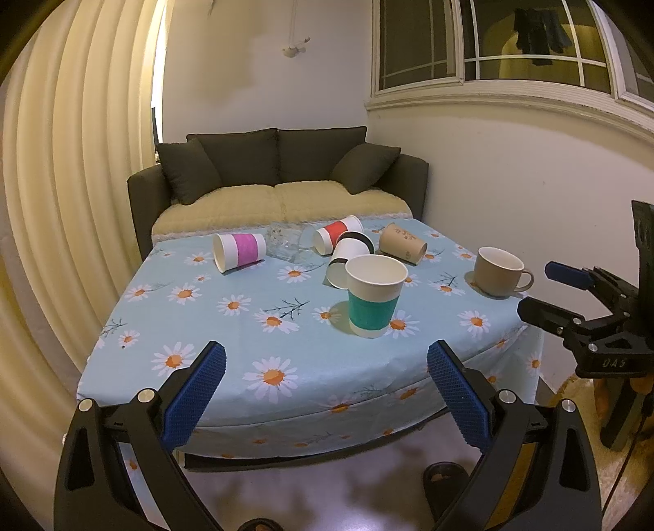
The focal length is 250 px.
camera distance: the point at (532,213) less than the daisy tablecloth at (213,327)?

no

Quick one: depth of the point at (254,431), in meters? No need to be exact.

0.26 m

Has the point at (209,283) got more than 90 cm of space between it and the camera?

no

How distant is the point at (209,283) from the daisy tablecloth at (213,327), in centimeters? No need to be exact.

12 cm

